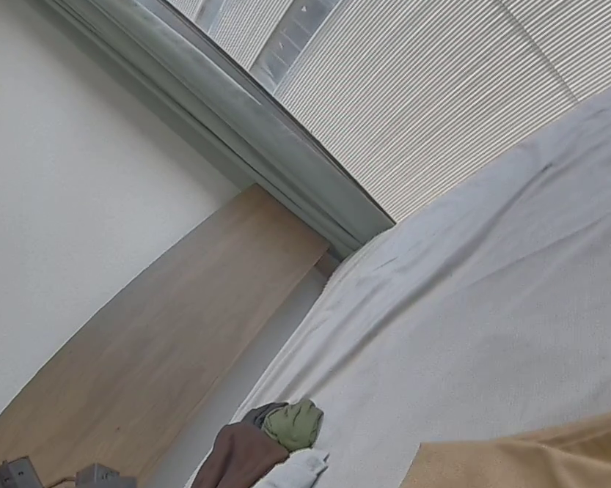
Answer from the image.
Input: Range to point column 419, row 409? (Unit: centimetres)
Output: 36.2 centimetres.
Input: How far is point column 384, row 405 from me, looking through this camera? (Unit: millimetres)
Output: 431 millimetres.
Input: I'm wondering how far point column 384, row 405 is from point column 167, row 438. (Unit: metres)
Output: 0.727 metres.
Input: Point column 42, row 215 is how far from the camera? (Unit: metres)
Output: 1.128 metres.
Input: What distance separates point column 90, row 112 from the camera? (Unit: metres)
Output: 1.415 metres.
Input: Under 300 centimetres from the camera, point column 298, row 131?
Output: Yes.
